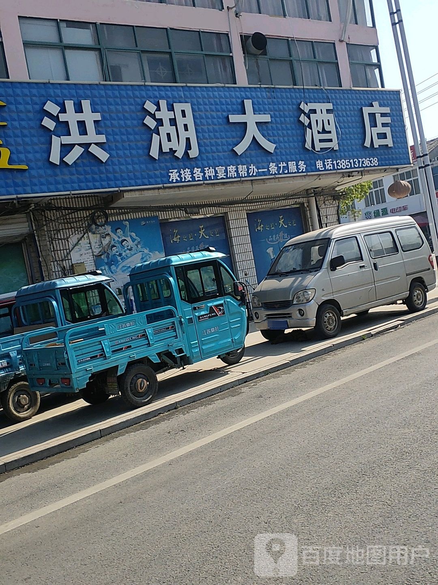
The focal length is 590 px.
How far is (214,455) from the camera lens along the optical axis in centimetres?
579

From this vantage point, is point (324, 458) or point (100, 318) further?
point (100, 318)

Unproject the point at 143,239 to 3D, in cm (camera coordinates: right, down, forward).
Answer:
(-206, -143, 1608)

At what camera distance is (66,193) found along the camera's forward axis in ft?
43.1

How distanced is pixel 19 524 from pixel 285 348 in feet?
23.7

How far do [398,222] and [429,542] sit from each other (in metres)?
11.0

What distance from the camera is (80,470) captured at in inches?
245

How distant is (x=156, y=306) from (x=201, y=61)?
9483mm

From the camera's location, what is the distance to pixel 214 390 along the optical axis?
8.96m

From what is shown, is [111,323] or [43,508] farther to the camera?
[111,323]

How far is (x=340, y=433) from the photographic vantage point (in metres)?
5.74

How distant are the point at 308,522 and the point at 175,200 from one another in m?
12.9

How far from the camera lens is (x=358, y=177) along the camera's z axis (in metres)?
18.5

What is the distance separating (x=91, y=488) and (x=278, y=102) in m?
13.6

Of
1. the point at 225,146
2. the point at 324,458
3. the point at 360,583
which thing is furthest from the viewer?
the point at 225,146

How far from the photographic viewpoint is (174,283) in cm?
933

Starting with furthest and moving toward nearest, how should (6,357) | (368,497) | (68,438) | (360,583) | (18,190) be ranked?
(18,190) → (6,357) → (68,438) → (368,497) → (360,583)

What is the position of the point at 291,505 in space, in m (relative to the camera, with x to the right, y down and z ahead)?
(0.52, 1.54, 4.25)

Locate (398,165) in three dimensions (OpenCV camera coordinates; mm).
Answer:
(5743, -4060, 18812)

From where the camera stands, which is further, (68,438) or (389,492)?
(68,438)

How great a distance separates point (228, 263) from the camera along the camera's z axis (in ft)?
59.6

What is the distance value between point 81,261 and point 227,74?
22.7 ft

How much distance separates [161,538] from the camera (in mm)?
4098
